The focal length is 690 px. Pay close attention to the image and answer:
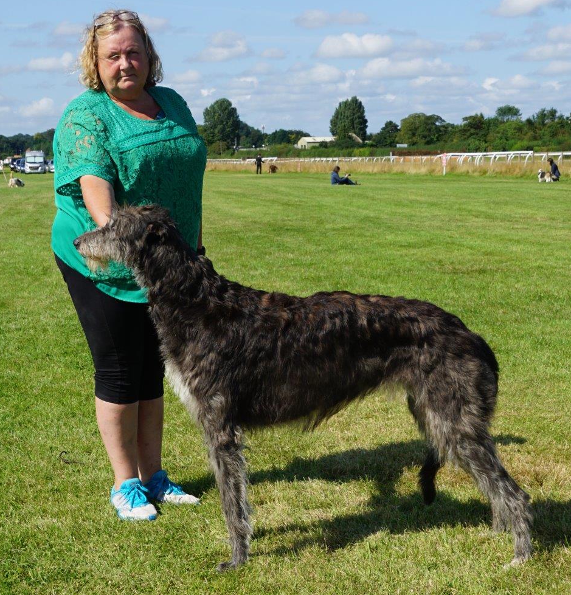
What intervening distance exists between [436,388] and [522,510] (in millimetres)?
942

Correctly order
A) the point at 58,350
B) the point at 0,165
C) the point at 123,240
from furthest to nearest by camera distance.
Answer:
the point at 0,165
the point at 58,350
the point at 123,240

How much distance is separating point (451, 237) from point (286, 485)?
41.8 feet

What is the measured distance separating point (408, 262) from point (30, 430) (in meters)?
9.24

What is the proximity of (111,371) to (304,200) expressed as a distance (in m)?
24.3

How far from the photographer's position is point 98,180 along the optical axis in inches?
156

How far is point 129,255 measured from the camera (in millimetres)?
3986

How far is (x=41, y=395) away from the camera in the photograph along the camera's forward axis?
23.0 ft

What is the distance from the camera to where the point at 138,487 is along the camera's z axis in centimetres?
486

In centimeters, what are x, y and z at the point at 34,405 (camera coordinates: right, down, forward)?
(-245, 105, 675)

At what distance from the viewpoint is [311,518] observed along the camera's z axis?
4.78m

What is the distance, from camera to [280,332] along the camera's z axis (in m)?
4.11

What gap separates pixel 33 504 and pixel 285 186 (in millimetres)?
34172

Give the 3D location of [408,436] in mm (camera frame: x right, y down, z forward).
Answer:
(1090, 1230, 6083)

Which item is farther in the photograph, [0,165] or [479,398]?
[0,165]

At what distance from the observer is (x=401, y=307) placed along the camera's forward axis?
4.15 m

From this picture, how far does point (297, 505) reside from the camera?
196 inches

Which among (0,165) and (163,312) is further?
(0,165)

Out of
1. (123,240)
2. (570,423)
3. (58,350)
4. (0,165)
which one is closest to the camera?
(123,240)

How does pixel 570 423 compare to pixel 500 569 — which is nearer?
pixel 500 569

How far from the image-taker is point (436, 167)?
47700 millimetres

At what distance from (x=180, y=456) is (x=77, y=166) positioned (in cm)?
276

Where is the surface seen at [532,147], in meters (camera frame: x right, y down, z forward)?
(23.75, -14.35, 66.08)
